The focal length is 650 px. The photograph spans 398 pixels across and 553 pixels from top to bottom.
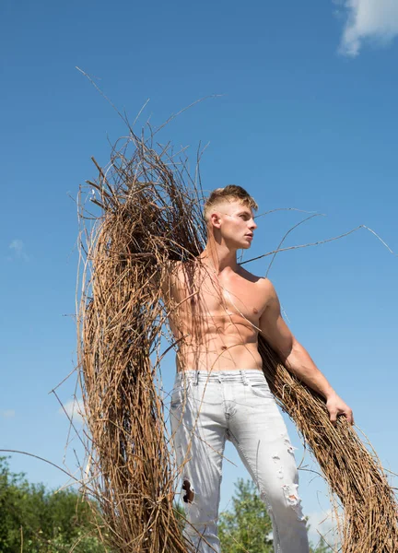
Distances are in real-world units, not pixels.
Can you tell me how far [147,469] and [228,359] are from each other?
2.21 feet

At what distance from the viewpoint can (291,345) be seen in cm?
377

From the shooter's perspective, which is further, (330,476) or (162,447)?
(330,476)

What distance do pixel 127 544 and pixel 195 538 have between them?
1.09 feet

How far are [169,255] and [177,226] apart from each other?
0.18m

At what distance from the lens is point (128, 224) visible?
354 cm

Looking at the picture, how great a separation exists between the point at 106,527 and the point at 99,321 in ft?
3.14

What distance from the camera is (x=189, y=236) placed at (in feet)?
12.4

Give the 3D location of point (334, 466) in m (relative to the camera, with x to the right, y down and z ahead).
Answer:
(0.78, 1.09, 3.70)

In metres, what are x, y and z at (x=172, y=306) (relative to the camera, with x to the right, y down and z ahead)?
(-0.14, 0.16, 3.35)

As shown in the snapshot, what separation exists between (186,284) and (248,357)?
0.50 meters

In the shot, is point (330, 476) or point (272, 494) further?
point (330, 476)

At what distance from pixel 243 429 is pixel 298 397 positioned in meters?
0.71

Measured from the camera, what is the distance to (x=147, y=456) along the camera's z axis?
2.93 metres

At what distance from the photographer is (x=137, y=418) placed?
118 inches

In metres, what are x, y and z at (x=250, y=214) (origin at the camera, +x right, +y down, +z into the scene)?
(0.28, -0.34, 3.55)

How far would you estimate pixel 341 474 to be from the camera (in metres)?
3.67

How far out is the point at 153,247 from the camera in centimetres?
353

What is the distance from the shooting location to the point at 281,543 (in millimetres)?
3111

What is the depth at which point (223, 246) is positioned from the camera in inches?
140
